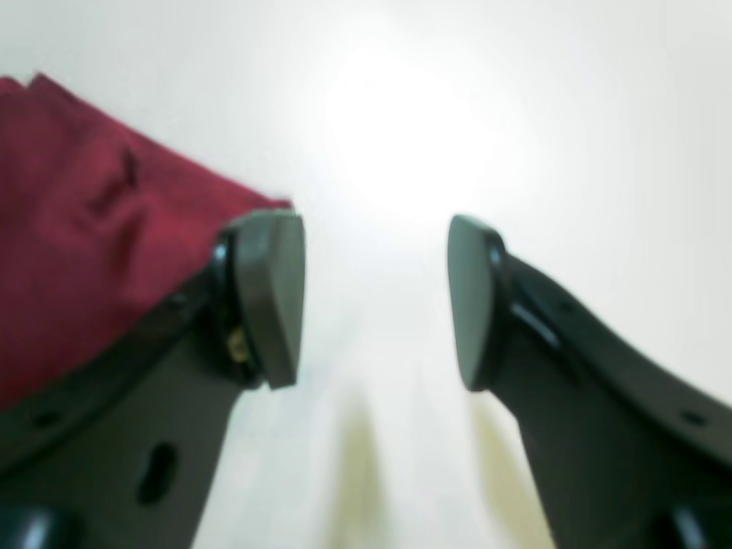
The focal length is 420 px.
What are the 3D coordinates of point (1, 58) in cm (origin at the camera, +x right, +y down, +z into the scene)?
(-18.7, -11.1, 21.5)

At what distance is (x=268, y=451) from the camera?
161 millimetres

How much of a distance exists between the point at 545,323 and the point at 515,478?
9.9cm

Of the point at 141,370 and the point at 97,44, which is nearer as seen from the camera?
the point at 141,370

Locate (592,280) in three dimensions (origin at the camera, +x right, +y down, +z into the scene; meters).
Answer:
(0.086, 0.002, 0.157)

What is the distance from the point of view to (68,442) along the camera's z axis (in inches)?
2.03

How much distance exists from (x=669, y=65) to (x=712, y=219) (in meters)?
0.070

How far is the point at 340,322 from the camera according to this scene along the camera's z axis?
0.168 m

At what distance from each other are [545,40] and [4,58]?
265 mm

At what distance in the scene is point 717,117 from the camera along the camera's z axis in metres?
0.168

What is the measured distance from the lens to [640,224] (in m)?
0.159

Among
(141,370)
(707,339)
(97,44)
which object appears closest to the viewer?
(141,370)

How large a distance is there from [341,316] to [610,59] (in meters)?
0.158

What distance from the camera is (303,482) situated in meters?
0.157

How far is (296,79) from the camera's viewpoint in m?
0.190

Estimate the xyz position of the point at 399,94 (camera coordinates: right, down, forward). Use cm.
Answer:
(1.4, -7.8, 18.1)

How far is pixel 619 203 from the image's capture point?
16.2cm

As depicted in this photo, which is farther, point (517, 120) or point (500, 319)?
point (517, 120)

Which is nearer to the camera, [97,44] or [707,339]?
[707,339]

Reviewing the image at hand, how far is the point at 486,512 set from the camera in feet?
0.479

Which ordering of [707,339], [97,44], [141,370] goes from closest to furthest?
[141,370]
[707,339]
[97,44]

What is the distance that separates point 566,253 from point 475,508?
0.328 feet
